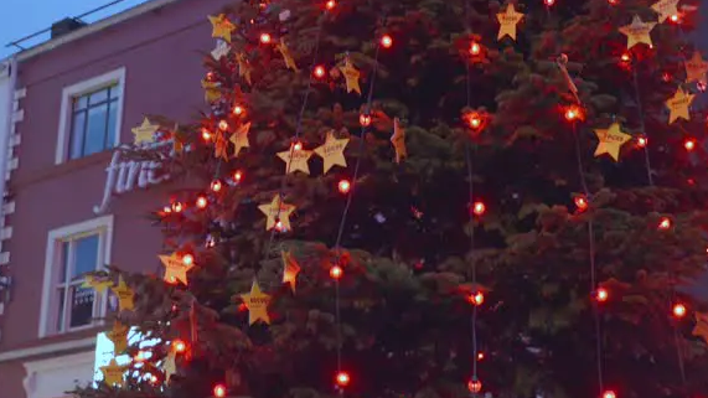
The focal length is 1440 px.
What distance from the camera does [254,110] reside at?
36.2 ft

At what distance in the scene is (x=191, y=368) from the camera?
1067 cm

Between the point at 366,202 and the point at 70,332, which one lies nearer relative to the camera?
the point at 366,202

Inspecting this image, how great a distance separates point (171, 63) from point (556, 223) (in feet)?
60.0

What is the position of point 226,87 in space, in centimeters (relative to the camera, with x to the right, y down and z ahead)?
(-107, -94, 1214)

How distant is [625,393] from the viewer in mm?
10346

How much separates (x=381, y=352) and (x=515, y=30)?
2.57 meters

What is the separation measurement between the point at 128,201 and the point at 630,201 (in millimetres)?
17459

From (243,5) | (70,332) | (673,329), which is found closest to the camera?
(673,329)

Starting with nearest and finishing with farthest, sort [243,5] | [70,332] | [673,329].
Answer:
[673,329] < [243,5] < [70,332]

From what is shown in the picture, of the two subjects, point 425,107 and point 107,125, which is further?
point 107,125

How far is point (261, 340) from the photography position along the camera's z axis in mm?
10681

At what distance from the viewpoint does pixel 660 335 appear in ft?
33.1

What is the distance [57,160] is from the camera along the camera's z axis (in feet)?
93.6

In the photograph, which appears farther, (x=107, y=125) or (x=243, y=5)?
(x=107, y=125)

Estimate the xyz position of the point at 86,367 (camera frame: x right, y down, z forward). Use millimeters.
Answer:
(-4758, 2985, 26099)

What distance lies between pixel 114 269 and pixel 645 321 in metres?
4.01

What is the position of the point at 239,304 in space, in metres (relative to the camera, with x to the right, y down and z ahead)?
(-0.81, 0.74, 10.33)

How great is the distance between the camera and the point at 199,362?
1065 cm

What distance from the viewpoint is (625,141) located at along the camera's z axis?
33.1 feet

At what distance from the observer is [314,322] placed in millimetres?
9861

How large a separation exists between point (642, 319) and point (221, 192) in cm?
341

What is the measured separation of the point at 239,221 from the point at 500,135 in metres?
2.26
